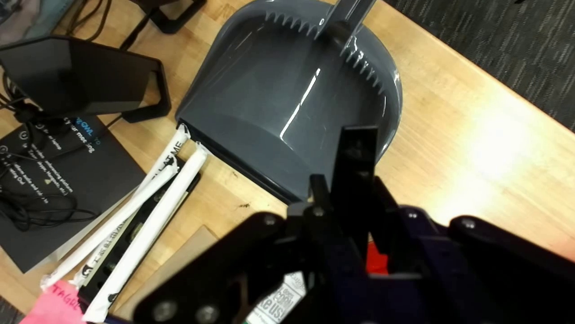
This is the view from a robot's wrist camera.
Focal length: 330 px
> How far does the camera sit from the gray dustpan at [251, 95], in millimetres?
The depth is 390 mm.
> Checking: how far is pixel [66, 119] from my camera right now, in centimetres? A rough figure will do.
41 cm or so.
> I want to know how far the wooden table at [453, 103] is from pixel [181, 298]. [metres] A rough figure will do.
Around 0.38 m, point to point.
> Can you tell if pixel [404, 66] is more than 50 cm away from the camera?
nope
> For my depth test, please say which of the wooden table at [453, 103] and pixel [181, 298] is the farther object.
The wooden table at [453, 103], it's more distant.
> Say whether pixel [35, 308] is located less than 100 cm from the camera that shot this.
yep
